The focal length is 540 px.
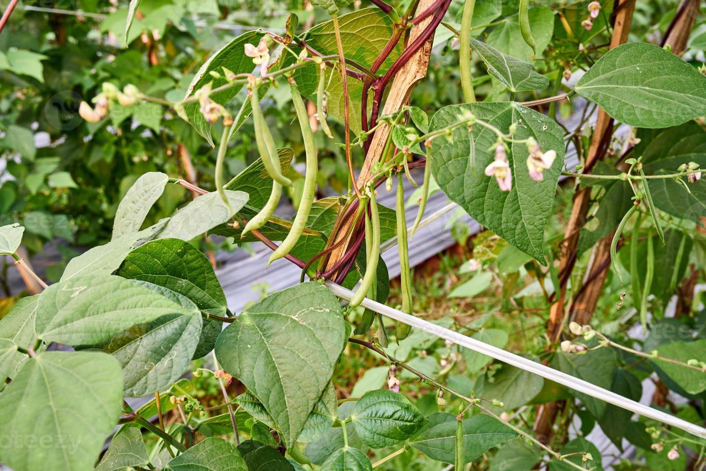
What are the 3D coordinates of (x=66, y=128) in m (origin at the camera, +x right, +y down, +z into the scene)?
(-1.03, -0.38, 1.94)

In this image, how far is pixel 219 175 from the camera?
29cm

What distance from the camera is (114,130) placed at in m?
2.01

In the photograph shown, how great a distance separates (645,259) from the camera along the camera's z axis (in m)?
0.89

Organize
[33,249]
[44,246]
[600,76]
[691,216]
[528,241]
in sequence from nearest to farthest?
[528,241]
[600,76]
[691,216]
[33,249]
[44,246]

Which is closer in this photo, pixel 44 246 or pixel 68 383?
pixel 68 383

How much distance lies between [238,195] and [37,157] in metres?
1.85

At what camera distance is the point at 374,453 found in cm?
140

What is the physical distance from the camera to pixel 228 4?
7.17 ft

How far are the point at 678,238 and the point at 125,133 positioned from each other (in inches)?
67.9

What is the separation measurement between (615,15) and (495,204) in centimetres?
46

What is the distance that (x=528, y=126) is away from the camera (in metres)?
0.40

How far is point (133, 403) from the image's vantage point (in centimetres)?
139

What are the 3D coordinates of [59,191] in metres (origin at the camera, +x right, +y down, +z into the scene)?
(-1.17, -0.17, 2.15)

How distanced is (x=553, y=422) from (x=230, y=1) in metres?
1.99

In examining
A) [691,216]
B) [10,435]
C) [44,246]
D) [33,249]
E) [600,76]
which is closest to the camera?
[10,435]

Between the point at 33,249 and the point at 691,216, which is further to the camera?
the point at 33,249

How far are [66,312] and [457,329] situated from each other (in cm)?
74

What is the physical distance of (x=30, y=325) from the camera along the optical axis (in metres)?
0.37

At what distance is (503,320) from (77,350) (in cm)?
175

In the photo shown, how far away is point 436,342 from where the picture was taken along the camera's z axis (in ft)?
3.53

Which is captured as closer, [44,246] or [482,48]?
[482,48]

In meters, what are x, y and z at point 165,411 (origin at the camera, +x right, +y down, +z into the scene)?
(-0.20, 0.18, 0.56)
